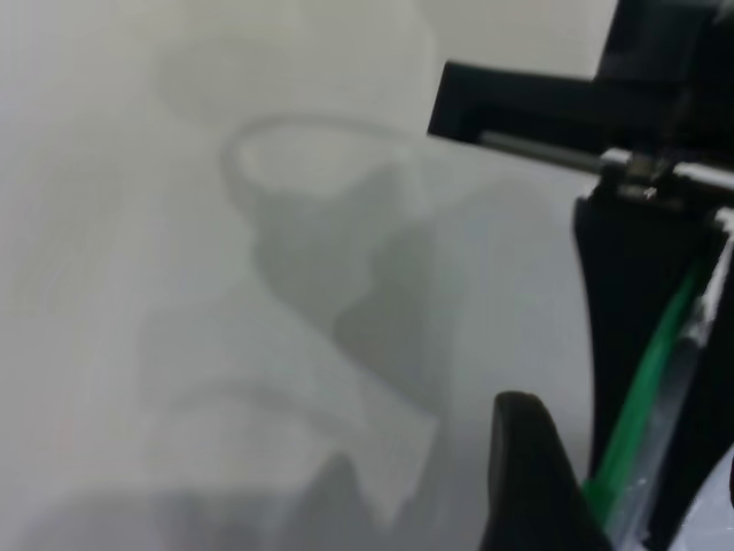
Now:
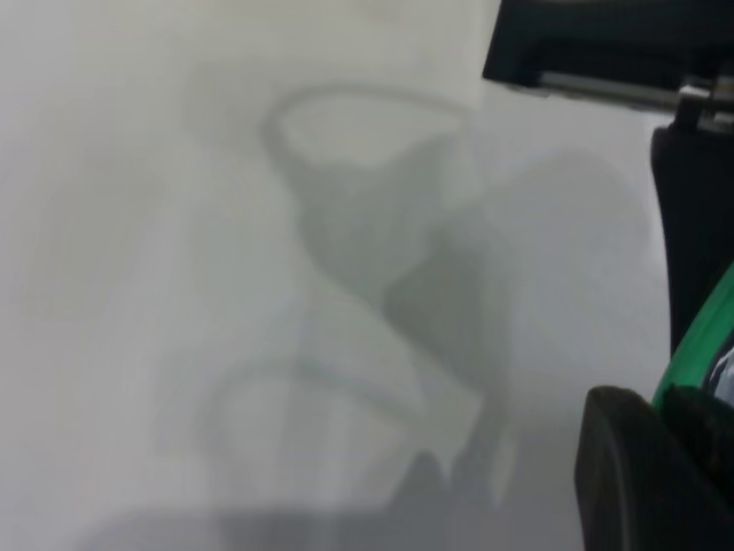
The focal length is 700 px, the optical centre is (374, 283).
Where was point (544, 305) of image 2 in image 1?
[458, 344]
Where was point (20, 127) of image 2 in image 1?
out of view
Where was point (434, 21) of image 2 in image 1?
[366, 67]
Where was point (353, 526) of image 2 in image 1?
out of view
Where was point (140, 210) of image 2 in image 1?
[74, 249]
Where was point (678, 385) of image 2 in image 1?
on the gripper
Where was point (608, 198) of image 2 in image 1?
[522, 242]
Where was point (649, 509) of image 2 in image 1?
on the gripper
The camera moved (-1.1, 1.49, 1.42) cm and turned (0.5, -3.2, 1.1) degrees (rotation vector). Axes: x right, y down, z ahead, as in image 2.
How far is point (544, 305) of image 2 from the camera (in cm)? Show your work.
Match in image 1: (458, 344)
Lens distortion: small
Without the rotation = (458, 344) rotated by (-0.5, 3.2, -1.1) degrees = (499, 349)
Disparity in x = 499 - 544 = -45 px
Pixels from centre = 499 - 374 = 125 px
Depth = (focal length × move right - pixels from centre × move ahead) / disparity = (700 × (-1.1) - 125 × 1.42) / (-45) = (-770 - 177.5) / (-45) = -947.5 / (-45) = 21.1 cm
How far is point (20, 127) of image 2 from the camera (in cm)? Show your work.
Match in image 1: out of view, so can't triangulate
Depth by eye ≈ 21.5 cm
